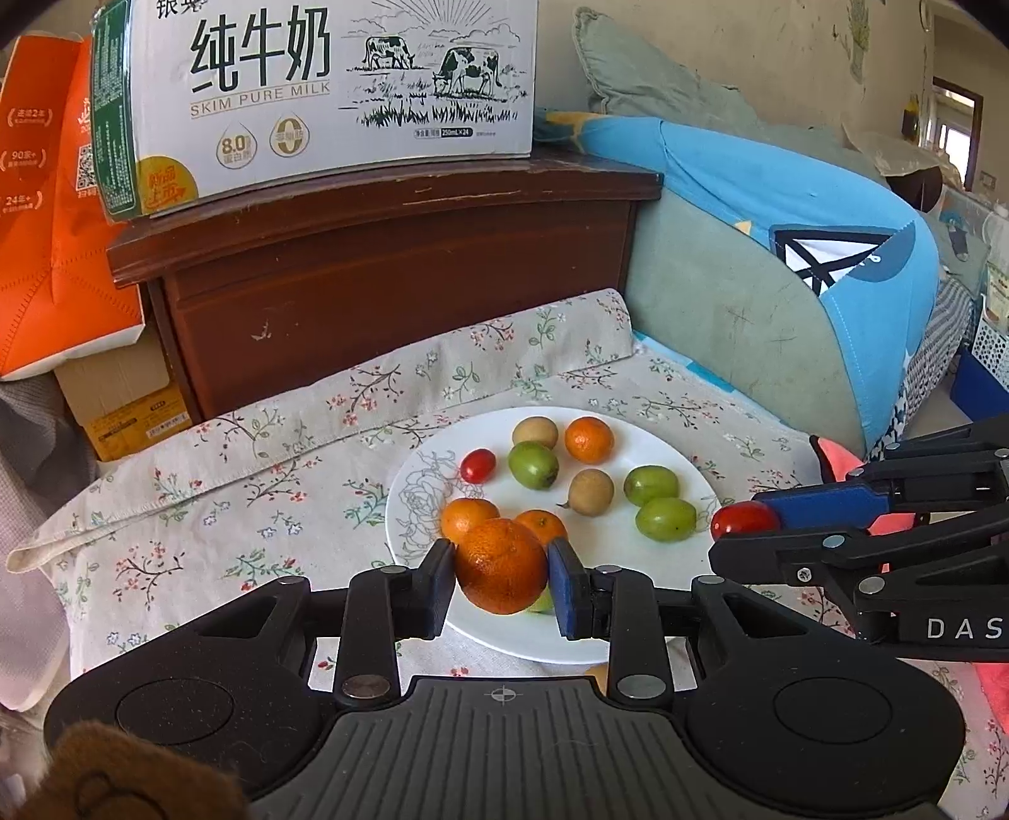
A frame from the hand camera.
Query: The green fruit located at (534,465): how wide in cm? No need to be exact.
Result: 3 centimetres.
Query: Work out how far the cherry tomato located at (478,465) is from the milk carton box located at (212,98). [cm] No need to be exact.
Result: 32 centimetres.
